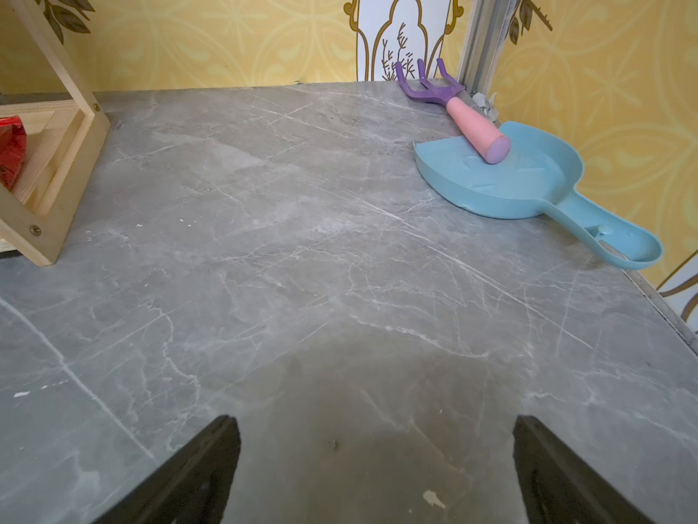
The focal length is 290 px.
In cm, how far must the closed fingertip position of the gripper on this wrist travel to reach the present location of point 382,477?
6.4

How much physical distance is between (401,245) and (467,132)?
0.527 ft

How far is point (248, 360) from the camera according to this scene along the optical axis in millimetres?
175

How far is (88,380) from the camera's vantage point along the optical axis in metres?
0.169

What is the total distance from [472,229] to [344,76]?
322 millimetres

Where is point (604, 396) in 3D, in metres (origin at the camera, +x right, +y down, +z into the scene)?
(0.149, 0.073, 0.159)

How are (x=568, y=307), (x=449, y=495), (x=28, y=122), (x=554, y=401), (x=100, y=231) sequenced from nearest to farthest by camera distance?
1. (x=449, y=495)
2. (x=554, y=401)
3. (x=568, y=307)
4. (x=100, y=231)
5. (x=28, y=122)

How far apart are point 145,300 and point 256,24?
1.161ft

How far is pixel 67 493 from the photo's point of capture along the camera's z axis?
140mm

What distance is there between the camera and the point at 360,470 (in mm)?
141

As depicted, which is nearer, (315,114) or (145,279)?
(145,279)

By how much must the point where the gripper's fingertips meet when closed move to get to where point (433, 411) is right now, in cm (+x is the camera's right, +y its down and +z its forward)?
(3.9, 2.5, 6.2)

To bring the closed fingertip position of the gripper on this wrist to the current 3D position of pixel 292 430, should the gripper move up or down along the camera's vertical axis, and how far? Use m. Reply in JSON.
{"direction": "down", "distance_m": 0.029}

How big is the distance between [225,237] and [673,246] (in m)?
0.368

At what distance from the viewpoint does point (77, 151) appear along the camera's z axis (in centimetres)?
26.2

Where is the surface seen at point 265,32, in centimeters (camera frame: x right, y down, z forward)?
(-10.6, -27.5, 38.9)

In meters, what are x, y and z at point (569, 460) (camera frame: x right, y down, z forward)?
(0.051, 0.043, 0.064)

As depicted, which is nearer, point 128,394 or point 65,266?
point 128,394

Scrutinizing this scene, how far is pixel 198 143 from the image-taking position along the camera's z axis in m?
0.313

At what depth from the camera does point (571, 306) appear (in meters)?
0.196

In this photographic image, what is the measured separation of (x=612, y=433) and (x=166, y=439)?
23.1 cm

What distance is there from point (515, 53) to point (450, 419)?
0.449 m

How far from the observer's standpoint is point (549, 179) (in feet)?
0.842

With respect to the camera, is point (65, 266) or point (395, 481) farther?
point (65, 266)

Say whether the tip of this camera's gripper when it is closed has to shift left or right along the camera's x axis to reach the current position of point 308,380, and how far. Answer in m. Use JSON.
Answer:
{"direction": "left", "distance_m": 0.030}

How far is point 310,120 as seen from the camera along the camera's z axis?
35.0 centimetres

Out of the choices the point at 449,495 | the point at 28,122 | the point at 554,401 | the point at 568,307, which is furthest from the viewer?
the point at 28,122
